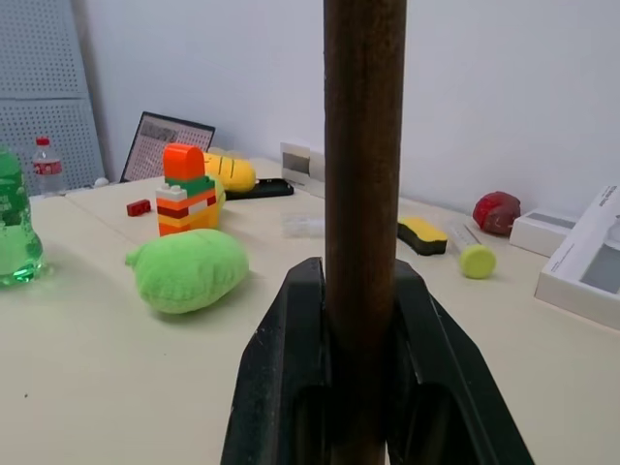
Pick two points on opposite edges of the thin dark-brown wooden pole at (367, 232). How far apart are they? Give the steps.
Physical size ≈ 1.1 cm
Opposite edges: (326, 232), (395, 232)
Size in pixels = 395 - 326 = 69 px
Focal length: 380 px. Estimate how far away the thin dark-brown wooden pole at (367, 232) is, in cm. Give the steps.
Depth = focal length × physical size / size in pixels = 380 × 1.1 / 69 = 6.1 cm
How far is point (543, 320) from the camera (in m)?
0.337
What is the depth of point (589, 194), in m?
0.489
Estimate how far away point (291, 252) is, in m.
0.429
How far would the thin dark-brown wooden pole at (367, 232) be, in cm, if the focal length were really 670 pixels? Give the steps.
Depth = focal length × physical size / size in pixels = 670 × 1.1 / 69 = 10.7 cm
